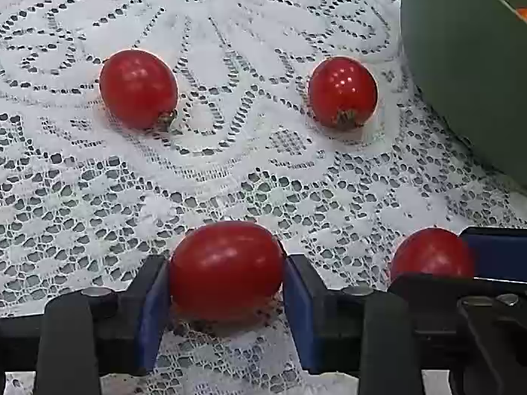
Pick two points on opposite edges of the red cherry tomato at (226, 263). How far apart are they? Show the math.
True size: about 3.0 cm
Edge pixels: (226, 221), (226, 326)
Size in the image = 326 - 221 = 105 px
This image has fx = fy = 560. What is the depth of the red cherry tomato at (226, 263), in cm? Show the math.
Distance from the camera = focal length * true size / size in the image = 560 * 3.0 / 105 = 16.0 cm
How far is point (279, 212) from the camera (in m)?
0.202
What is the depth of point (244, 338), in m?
0.165
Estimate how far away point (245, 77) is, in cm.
24.6
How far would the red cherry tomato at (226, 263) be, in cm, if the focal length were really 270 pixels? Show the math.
Distance from the camera = focal length * true size / size in the image = 270 * 3.0 / 105 = 7.7 cm
